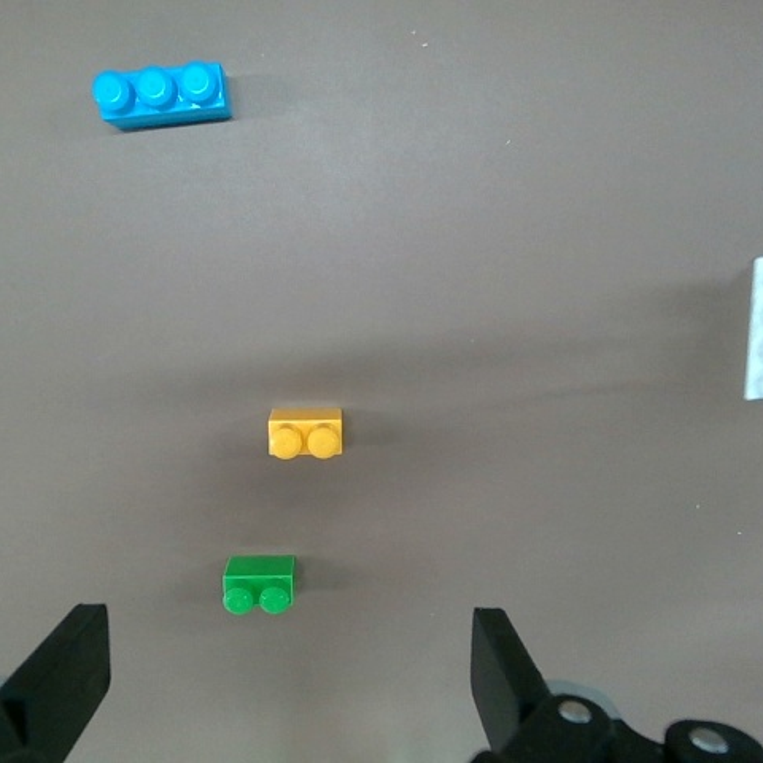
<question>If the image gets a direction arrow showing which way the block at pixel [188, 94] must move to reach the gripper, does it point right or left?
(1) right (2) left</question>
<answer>(1)</answer>
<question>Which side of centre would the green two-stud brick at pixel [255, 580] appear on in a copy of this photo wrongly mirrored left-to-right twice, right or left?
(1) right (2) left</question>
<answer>(2)</answer>
